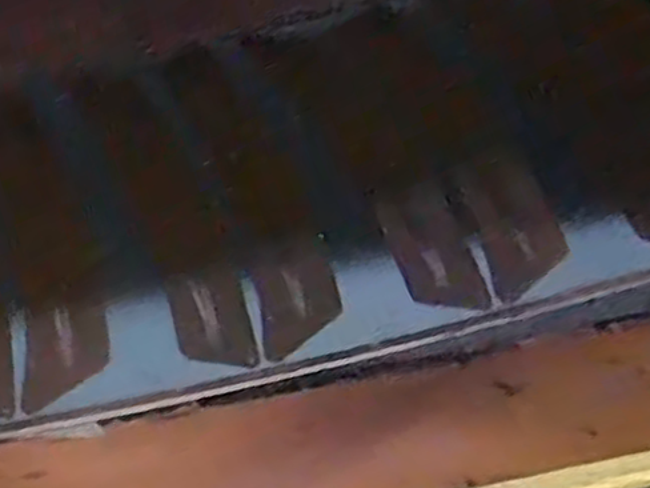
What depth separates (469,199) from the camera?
0.52m

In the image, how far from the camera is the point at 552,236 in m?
0.52

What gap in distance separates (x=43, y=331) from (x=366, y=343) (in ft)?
0.53

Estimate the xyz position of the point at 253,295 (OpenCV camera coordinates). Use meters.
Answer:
(-0.038, 0.027, 0.466)

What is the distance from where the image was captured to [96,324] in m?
0.43

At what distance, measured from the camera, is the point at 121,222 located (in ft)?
1.59

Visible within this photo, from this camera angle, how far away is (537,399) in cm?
50.5

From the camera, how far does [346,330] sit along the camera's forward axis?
18.39 inches

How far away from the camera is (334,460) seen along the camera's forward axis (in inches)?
17.90

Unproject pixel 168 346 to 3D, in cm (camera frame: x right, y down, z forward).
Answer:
(-7.8, 5.1, 43.7)

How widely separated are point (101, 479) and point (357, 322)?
154 millimetres

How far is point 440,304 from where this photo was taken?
480mm

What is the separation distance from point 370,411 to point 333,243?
91mm

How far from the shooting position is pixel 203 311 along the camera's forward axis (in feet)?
1.49

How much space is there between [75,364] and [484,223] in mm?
232

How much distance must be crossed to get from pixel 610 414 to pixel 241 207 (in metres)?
0.22

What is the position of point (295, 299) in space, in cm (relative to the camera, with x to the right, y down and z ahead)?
(-1.8, 2.9, 46.9)

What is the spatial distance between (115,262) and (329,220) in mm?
119

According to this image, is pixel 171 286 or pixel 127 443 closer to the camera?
pixel 127 443
